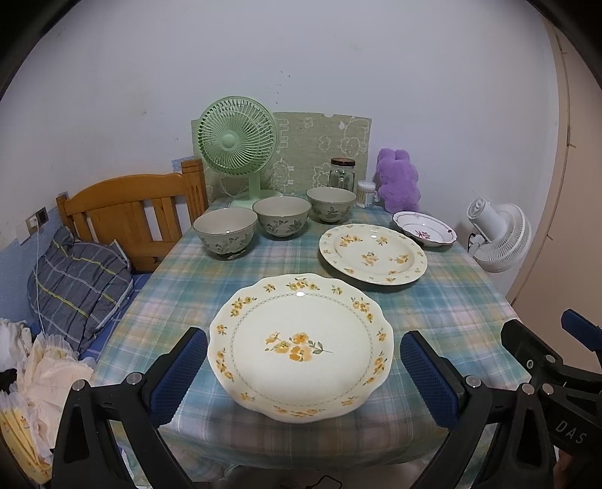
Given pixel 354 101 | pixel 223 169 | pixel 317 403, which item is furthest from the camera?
pixel 354 101

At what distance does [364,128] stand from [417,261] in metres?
0.499

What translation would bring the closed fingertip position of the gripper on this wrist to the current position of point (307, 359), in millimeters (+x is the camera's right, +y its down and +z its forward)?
(5, 77, 122)

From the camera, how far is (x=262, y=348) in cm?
26.3

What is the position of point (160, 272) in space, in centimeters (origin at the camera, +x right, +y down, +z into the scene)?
(-27.6, 1.9, 38.7)

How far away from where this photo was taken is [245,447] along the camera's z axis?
0.543 ft

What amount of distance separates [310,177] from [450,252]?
0.494m

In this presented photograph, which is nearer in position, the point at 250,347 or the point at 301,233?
the point at 250,347

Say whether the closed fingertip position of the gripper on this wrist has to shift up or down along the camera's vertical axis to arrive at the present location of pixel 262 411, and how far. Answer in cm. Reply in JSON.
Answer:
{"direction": "down", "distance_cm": 9.8}

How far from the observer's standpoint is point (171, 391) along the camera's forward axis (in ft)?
0.226

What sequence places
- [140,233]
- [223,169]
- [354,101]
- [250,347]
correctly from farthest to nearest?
[140,233] → [354,101] → [223,169] → [250,347]

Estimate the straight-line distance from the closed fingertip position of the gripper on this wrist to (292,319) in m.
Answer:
0.176

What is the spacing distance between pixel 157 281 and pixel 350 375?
36.0 cm

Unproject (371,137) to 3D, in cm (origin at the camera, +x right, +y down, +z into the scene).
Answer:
(22.2, -40.7, 65.0)

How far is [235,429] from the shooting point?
181 mm

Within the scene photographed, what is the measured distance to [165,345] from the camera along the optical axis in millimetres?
257

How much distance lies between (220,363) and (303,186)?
2.137 feet

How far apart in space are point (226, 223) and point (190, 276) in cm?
13.6

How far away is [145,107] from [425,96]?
976mm

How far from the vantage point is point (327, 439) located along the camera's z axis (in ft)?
0.580

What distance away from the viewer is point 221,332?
0.834 feet

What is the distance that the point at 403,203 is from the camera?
2.071 feet

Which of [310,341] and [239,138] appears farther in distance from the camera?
[239,138]

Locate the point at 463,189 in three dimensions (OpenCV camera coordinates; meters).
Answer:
(0.636, -0.289, 0.725)

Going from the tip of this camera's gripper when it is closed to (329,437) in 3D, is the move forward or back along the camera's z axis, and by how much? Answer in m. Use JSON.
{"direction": "forward", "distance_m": 0.048}

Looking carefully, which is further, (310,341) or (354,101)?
(354,101)

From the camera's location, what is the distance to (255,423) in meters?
0.189
